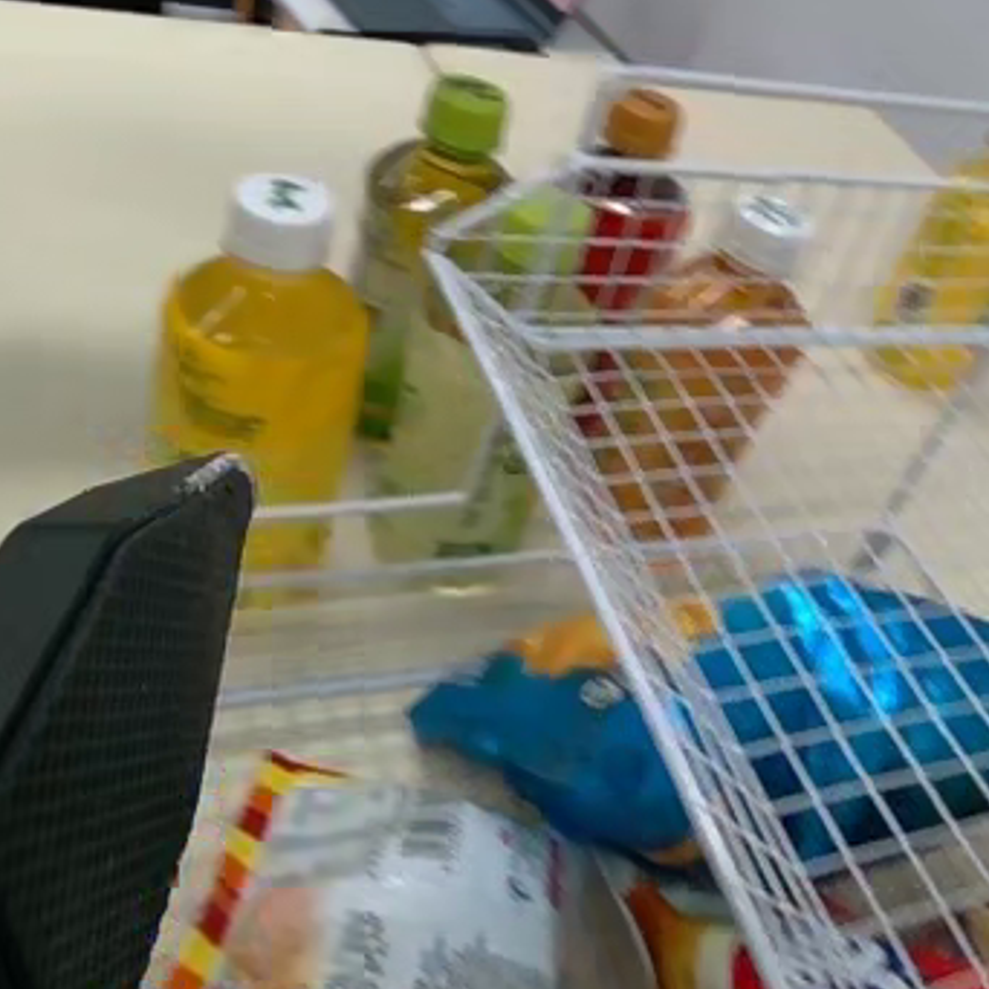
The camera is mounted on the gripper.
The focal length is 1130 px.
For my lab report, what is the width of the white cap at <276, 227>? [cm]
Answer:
Something like 2.8 cm.
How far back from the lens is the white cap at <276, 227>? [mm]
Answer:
311 mm, roughly.
